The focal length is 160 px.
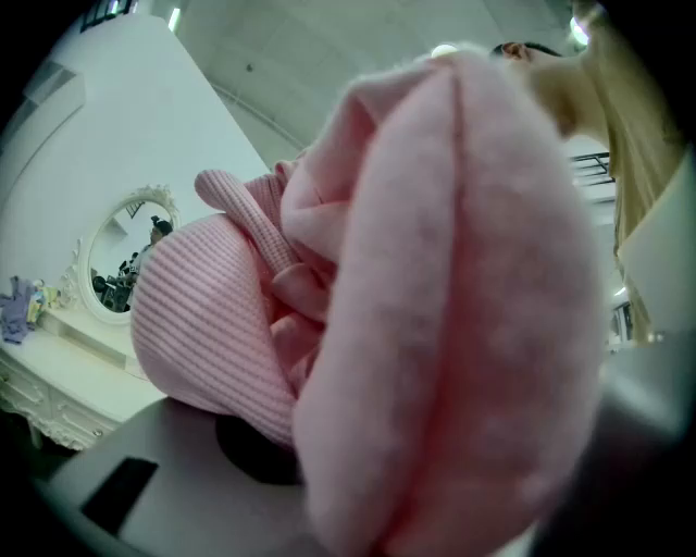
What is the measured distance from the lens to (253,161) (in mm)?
977

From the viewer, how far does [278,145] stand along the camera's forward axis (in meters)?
4.244

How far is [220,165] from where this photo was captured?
796 mm

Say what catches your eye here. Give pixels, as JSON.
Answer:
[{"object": "cloth", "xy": [436, 306]}]

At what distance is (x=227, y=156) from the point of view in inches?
32.86
